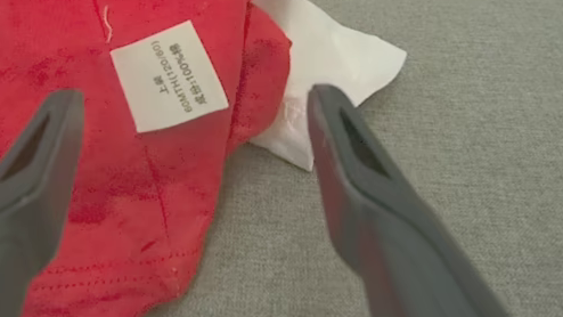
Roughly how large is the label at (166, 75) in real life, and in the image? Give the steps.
True size ≈ 2.6 cm
Edges: (151, 36), (184, 122)
Apparent size = √((184 - 151)² + (122 - 36)²) = 92 px
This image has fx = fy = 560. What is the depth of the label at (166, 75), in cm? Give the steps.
Depth = focal length × true size / apparent size = 560 × 2.6 / 92 = 15.8 cm
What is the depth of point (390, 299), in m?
0.07
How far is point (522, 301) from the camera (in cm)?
16.8
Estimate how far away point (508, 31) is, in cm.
28.6
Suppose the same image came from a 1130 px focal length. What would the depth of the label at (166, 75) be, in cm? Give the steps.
Depth = focal length × true size / apparent size = 1130 × 2.6 / 92 = 31.9 cm
